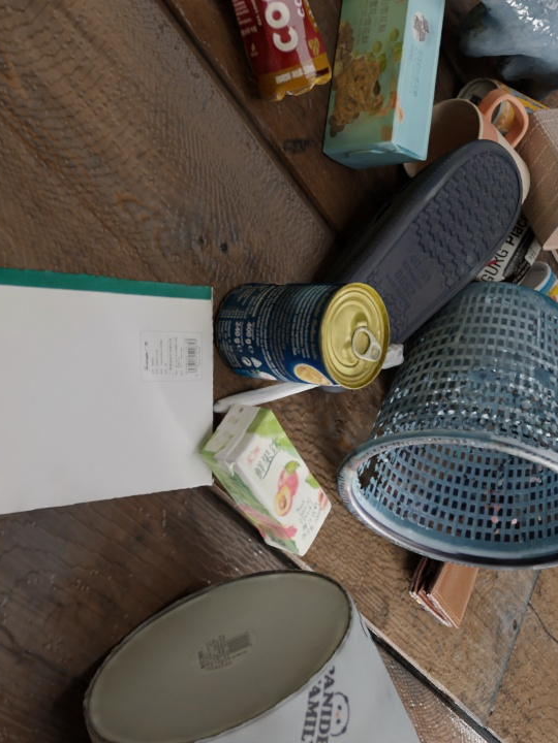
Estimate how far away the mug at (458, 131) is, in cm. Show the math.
Opposite edges: (403, 167), (527, 167)
True size: about 11.6 cm
Size in pixels = 527 - 403 = 124 px
Focal length: about 950 px
Distance from the camera = focal length * true size / size in pixels = 950 * 11.6 / 124 = 88.9 cm
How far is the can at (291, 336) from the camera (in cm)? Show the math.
Opposite edges: (214, 335), (390, 335)
True size: about 13.0 cm
Size in pixels = 390 - 214 = 176 px
Distance from the camera = focal length * true size / size in pixels = 950 * 13.0 / 176 = 70.2 cm
